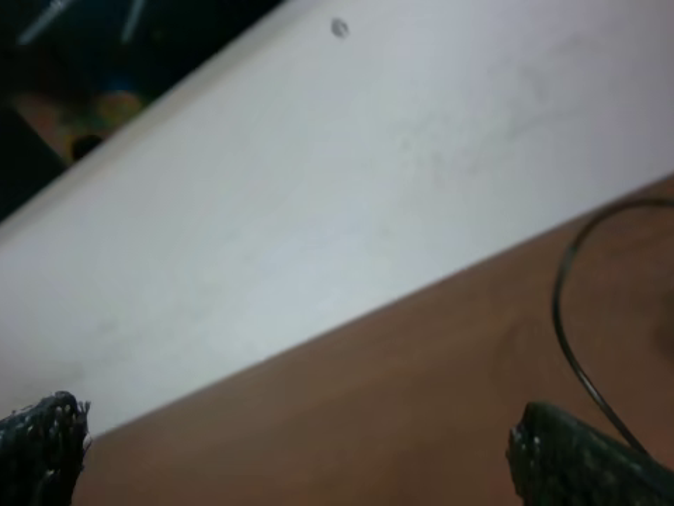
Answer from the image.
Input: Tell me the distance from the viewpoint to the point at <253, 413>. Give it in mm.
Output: about 589 millimetres
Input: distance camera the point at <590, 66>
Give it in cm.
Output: about 50.5 centimetres
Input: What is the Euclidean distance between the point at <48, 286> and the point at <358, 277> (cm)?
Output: about 47.5 centimetres
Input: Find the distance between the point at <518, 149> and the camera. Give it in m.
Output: about 0.546 metres
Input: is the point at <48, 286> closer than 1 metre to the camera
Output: yes
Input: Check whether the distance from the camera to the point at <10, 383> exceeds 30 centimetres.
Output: yes
